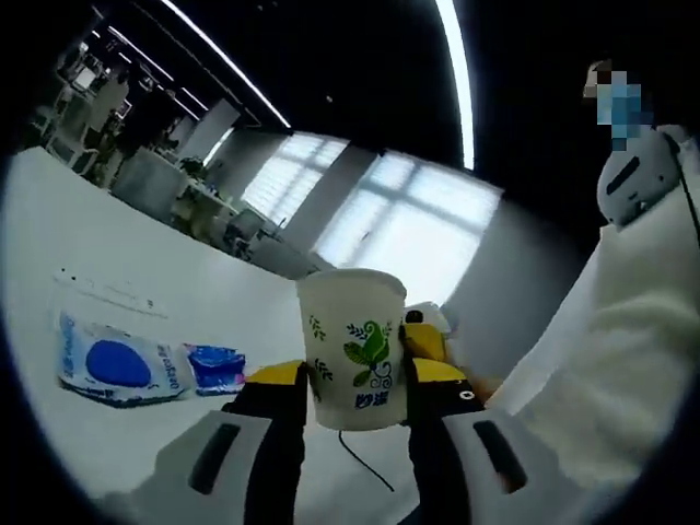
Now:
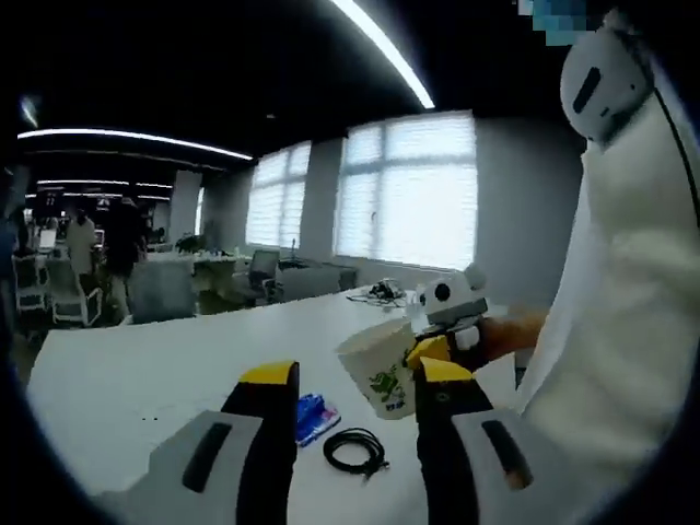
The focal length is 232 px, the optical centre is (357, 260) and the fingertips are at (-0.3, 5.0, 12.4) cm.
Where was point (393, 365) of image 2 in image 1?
[387, 324]
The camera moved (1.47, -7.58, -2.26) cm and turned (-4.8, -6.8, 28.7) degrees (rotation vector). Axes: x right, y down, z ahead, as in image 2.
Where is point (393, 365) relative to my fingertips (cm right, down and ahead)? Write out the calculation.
In image 1: (387, 324)
Lens distortion: too large to triangulate
Depth ≈ 17.4 cm
Right of the camera ≈ 2.9 cm
Down from the camera ≈ 8.6 cm
Offset = (right, down, depth) - fingertips = (2.9, 8.6, 17.4) - (-0.3, 5.0, 12.4) = (3.2, 3.6, 5.0) cm
Between the fingers? no
